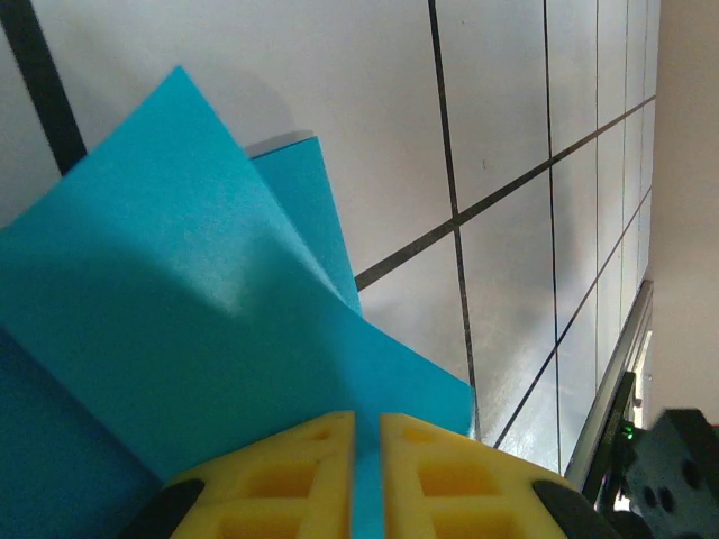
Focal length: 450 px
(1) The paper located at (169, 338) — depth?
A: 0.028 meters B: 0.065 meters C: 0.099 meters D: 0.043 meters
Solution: B
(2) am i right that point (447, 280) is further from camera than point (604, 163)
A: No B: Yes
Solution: A
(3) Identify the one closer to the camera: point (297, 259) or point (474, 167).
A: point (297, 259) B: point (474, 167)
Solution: A
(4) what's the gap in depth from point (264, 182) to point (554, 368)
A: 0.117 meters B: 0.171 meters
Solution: B
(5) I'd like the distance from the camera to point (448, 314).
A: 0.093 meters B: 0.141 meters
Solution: B
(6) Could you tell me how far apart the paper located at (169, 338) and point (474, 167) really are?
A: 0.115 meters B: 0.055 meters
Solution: A
